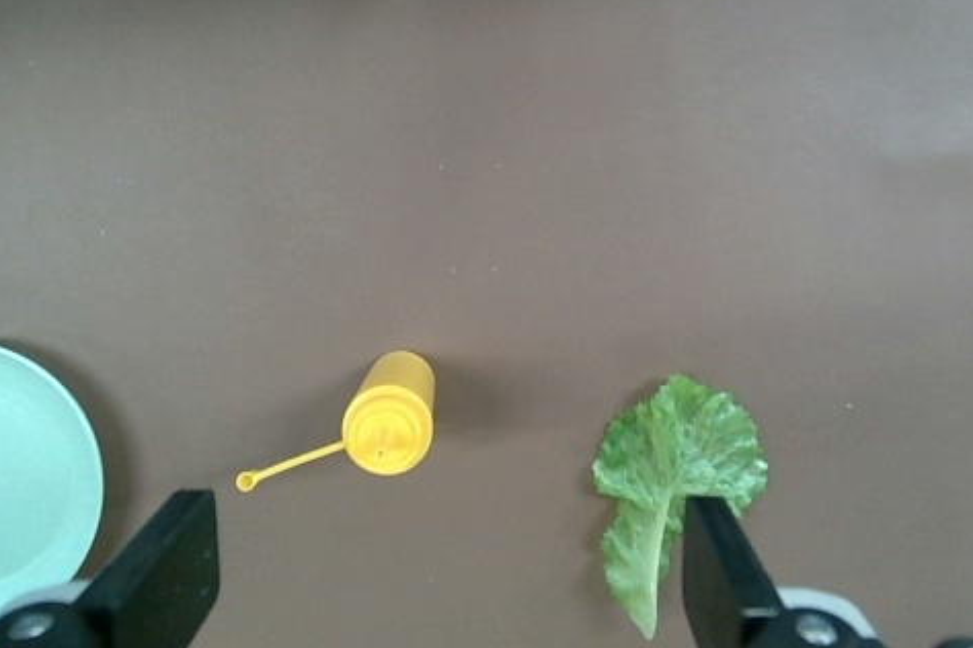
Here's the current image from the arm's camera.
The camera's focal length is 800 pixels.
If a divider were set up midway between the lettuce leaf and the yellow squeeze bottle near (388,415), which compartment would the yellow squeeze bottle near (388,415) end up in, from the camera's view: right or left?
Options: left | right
left
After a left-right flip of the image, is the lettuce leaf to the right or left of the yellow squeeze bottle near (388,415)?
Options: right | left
left
